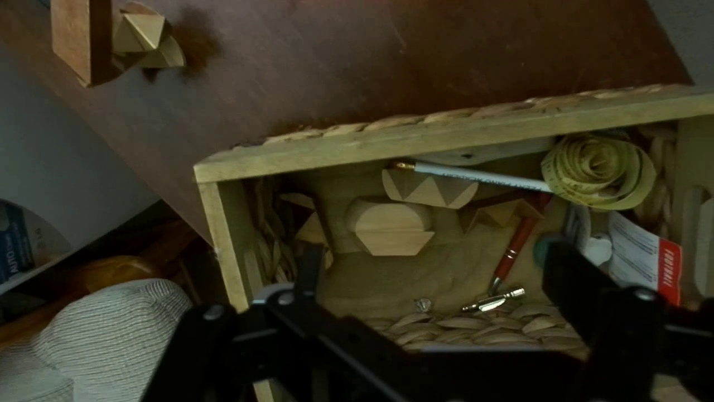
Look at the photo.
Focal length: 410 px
Query: Pixel (162, 74) closer than 800 millimeters to the lens? Return a boolean.
Result: true
Query: Estimate the camera's range to pixel (422, 77).
Result: 315 millimeters
Query: Estimate the distance between the camera and pixel (210, 59).
Result: 316 millimeters
Query: What depth does the camera see pixel (465, 221) at?
Result: 341 millimeters
Query: hey which is further back, pixel (219, 188) or pixel (419, 103)
Result: pixel (419, 103)
Query: depth of pixel (96, 319)
Result: 533 millimeters
